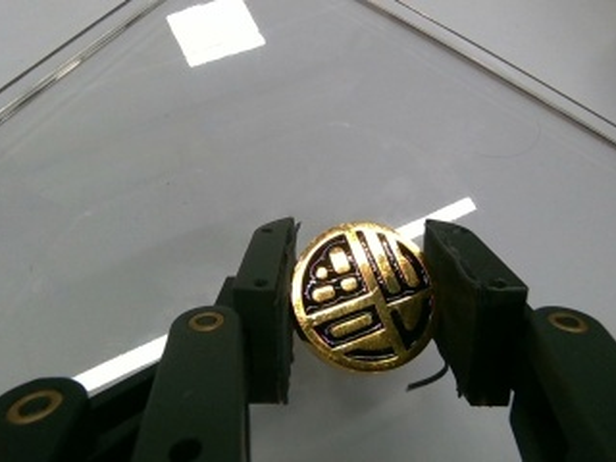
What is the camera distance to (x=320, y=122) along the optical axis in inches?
5.92

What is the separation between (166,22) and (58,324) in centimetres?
11.6

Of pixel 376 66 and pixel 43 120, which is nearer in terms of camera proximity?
pixel 43 120

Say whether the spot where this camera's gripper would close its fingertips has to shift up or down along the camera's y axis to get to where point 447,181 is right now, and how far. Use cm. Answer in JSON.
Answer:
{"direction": "up", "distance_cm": 2.5}

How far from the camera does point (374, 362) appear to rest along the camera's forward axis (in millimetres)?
83

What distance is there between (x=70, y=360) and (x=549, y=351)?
0.11 m

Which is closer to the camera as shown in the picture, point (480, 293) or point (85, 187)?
point (480, 293)

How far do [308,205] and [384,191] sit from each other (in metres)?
0.03

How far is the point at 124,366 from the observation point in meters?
0.11

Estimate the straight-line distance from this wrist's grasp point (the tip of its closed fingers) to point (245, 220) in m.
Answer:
0.04

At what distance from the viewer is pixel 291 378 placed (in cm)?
11.6

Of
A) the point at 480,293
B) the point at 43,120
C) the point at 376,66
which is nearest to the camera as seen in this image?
the point at 480,293

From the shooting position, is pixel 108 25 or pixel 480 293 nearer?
pixel 480 293

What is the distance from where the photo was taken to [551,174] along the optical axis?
0.15 metres

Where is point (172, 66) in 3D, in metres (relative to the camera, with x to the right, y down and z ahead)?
(-0.049, -0.060, 0.153)

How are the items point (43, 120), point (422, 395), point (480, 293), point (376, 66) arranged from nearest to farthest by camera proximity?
point (480, 293), point (422, 395), point (43, 120), point (376, 66)

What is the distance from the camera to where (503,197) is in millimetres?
146

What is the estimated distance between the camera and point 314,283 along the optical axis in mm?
91

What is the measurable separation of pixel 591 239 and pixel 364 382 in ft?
0.32

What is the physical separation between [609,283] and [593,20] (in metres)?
0.14

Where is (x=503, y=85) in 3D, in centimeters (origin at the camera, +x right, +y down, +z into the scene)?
(8.0, -6.0, 16.8)

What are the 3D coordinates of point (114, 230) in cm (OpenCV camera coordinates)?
(-5.7, 0.0, 12.6)

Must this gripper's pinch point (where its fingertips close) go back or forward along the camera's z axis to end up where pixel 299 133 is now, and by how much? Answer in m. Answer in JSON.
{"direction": "forward", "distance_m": 0.034}

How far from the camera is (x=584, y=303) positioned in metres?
0.13

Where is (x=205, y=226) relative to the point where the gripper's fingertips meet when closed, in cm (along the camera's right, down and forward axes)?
(-4.5, -0.9, 1.7)

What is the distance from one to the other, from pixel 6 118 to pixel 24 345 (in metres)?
0.07

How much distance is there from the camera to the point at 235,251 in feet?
0.42
